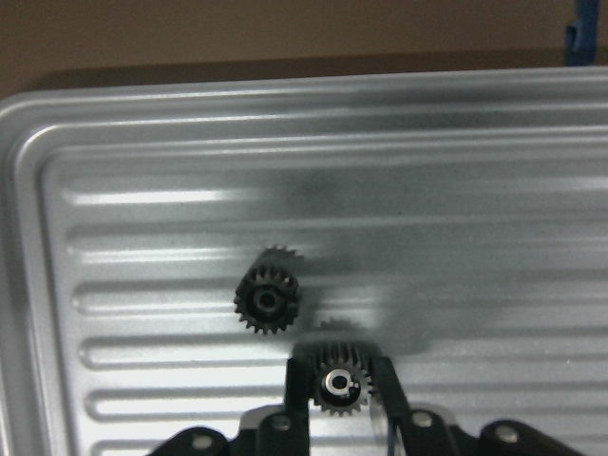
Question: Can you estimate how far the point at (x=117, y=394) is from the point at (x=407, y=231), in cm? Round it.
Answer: Roughly 12 centimetres in a straight line.

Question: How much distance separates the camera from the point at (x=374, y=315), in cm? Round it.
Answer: It's 15 centimetres away.

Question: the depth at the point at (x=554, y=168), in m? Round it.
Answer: It's roughly 0.14 metres from the lens.

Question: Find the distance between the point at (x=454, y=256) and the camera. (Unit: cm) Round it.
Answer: 15 centimetres from the camera.

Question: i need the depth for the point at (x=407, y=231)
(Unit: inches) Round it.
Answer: I'd say 6 inches.

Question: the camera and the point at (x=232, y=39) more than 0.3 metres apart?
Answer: nope

